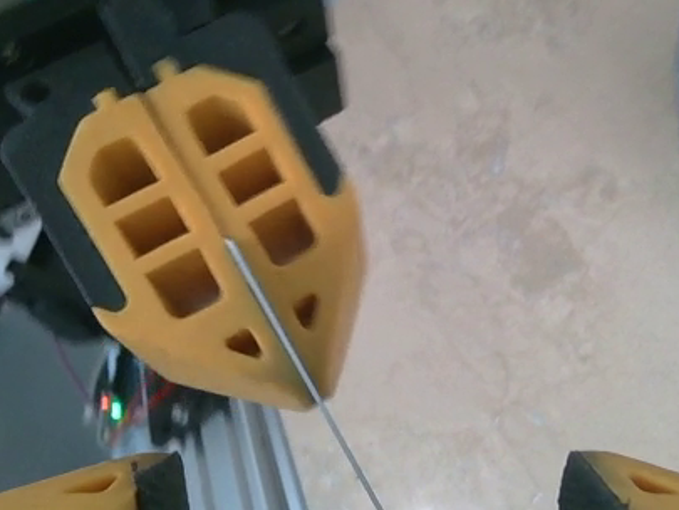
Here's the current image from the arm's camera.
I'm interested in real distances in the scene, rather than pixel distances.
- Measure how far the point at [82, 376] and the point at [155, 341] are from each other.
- 54.3 cm.
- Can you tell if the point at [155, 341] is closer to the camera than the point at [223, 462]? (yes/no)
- Yes.
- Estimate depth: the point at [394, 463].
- 37.3 cm.
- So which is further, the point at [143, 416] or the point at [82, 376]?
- The point at [82, 376].
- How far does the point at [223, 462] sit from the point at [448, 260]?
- 20.5 cm.
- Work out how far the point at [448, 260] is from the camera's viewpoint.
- 42.0 cm.
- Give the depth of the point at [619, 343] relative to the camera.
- 32.7 cm.
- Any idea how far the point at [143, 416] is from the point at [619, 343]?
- 35.3 cm.
